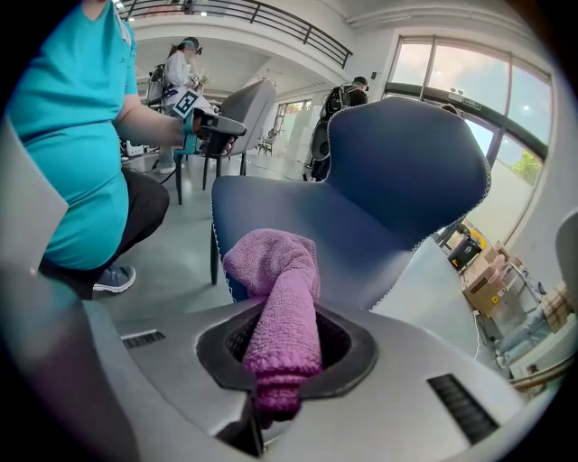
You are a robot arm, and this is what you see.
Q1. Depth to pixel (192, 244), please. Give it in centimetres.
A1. Around 61.4 centimetres.

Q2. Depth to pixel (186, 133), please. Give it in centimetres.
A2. Around 22.6 centimetres.

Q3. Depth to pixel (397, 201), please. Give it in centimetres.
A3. Around 28.2 centimetres.

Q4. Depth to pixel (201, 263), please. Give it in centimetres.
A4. Around 55.3 centimetres.

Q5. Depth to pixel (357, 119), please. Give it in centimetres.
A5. Around 32.2 centimetres.

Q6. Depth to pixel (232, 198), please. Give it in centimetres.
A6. Around 24.5 centimetres.

